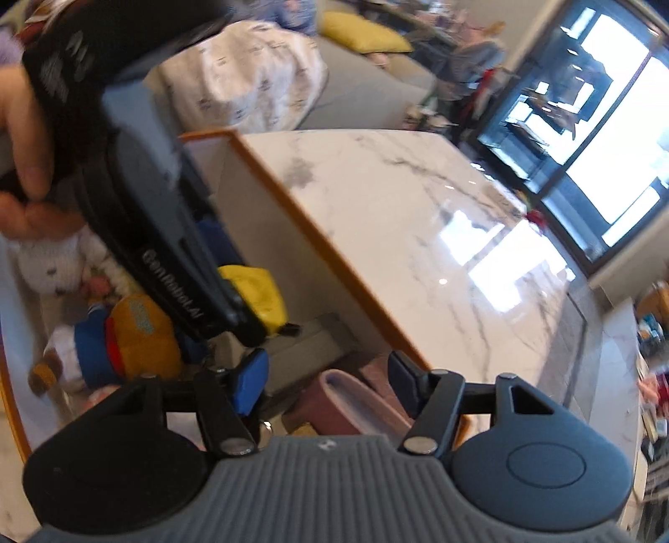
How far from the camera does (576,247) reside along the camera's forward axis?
6.601 ft

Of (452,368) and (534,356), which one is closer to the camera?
(452,368)

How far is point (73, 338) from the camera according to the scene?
151 mm

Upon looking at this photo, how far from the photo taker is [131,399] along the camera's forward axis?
0.071 metres

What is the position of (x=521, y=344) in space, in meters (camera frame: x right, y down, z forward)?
(0.306, 0.100, 0.430)

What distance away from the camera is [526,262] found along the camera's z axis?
599 mm

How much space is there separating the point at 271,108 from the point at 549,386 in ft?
4.734

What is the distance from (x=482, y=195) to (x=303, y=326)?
669mm

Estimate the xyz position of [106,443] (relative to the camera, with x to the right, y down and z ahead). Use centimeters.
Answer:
(-4.9, 3.5, 4.8)

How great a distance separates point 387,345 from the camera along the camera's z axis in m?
0.204

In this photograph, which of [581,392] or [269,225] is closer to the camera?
[269,225]

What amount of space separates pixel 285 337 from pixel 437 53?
2.002 m

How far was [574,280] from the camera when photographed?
5.786 feet

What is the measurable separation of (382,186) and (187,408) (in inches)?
19.69

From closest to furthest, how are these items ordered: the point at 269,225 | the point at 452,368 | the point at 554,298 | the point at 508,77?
1. the point at 269,225
2. the point at 452,368
3. the point at 554,298
4. the point at 508,77

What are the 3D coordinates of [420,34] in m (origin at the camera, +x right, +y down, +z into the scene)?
(0.526, -1.467, 1.363)

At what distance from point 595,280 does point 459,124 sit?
1.666 meters

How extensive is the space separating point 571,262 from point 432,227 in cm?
224.9

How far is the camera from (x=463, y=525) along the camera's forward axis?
34 millimetres

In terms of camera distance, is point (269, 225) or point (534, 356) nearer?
point (269, 225)

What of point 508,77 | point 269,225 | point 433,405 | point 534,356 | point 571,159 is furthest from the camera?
point 571,159

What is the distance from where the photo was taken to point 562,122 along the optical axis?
62.72 inches

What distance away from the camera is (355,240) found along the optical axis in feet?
1.347
